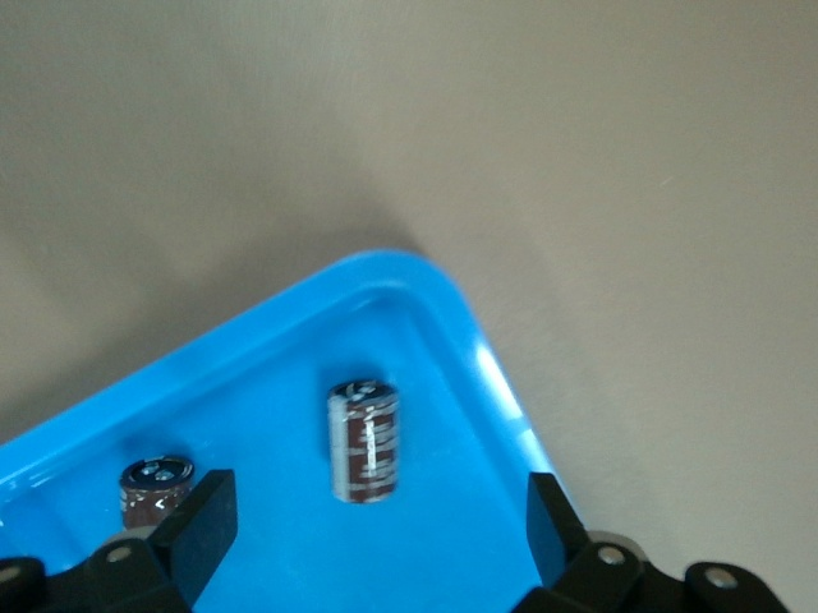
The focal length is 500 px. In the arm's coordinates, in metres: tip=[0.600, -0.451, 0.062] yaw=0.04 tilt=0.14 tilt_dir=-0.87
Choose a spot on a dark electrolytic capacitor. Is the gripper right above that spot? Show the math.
Dark electrolytic capacitor: pixel (362, 405)
Where the gripper would land: (379, 443)
Gap right in the image ~ -0.006 m
Gap up in the image ~ 0.016 m
Image right, in the arm's axes = (cos(yaw), sin(yaw)) = (cos(0.04), sin(0.04)) = (0.999, 0.040)
Image up, in the arm's axes = (-sin(yaw), cos(yaw)) = (-0.040, 0.999)
Move = gap right * image right + gap up * image up = -0.006 * (0.999, 0.040) + 0.016 * (-0.040, 0.999) = (-0.007, 0.016) m
Goal = tip + move = (0.600, -0.451) + (-0.007, 0.016) = (0.593, -0.435) m
Length of the move = sqrt((-0.007)**2 + 0.016**2) = 0.017 m
Lined up (within 0.02 m)? 0.017 < 0.02, so yes
